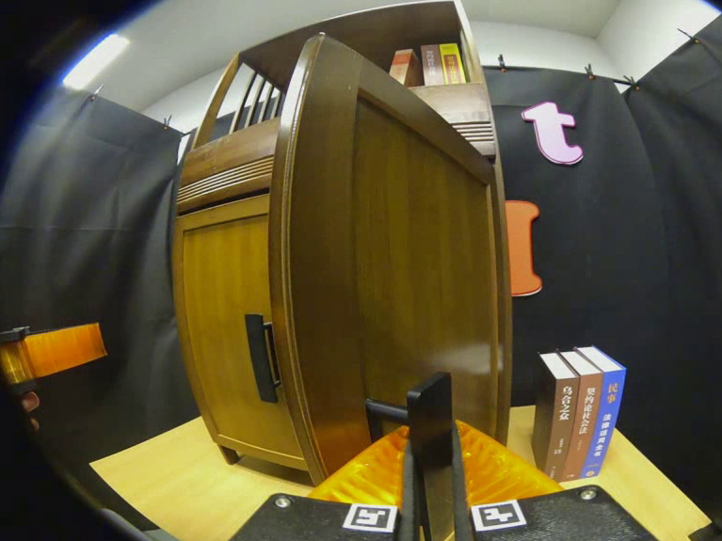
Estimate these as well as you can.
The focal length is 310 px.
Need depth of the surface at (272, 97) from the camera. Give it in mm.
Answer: Its depth is about 911 millimeters.
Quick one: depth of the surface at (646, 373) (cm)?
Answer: It's about 60.9 centimeters away.
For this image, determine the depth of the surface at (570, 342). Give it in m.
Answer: It's roughly 0.754 meters from the lens.
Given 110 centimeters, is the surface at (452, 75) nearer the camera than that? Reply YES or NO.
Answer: YES
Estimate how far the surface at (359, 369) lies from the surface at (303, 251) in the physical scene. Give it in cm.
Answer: About 8.0 centimeters, straight-line.
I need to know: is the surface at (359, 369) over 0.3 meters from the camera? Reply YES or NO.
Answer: NO
